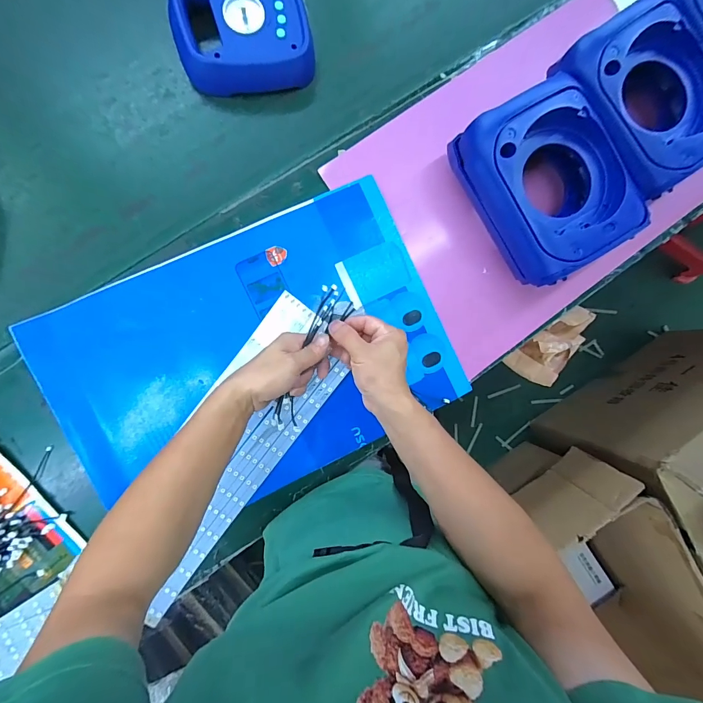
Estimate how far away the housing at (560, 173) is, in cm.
47.9
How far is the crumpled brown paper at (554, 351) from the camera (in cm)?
82.7
